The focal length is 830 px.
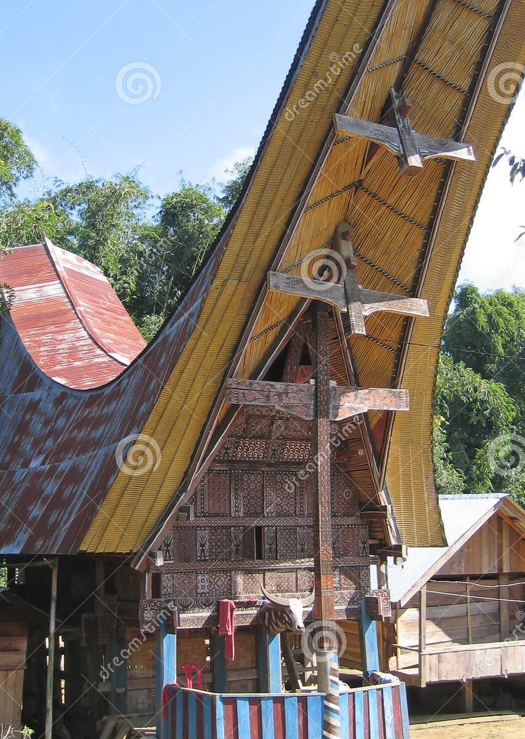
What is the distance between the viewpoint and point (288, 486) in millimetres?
11069

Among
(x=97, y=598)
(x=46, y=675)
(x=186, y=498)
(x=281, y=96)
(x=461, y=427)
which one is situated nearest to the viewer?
(x=281, y=96)

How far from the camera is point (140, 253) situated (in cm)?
3008

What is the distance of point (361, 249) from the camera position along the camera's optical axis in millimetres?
10341

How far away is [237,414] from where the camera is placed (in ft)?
33.4

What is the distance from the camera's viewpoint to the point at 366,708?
9156 mm

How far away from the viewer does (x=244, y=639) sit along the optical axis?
11916mm

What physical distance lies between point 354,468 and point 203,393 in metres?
3.05

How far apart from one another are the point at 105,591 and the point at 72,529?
2.07 meters

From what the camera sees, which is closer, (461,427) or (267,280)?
(267,280)

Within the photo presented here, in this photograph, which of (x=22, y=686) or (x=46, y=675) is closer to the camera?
(x=22, y=686)

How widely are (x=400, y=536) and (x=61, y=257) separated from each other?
11.1 m

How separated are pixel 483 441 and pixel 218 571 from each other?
21.3m

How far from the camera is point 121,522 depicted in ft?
30.9

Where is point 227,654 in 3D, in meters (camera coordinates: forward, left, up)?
(9.80, 0.42, -3.37)

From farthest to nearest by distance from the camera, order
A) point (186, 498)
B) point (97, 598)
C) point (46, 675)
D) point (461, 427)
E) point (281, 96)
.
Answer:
1. point (461, 427)
2. point (46, 675)
3. point (97, 598)
4. point (186, 498)
5. point (281, 96)

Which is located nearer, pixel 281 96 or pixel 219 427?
pixel 281 96

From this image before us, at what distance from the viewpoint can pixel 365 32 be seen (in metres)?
7.94

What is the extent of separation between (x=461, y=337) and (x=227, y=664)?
2431 centimetres

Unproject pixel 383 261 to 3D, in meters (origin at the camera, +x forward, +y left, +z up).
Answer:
(10.43, -1.50, 1.34)

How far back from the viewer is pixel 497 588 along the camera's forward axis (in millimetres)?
17230

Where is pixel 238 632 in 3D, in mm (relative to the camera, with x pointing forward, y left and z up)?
(11665, 331, -3699)

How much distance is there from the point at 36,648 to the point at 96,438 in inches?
171
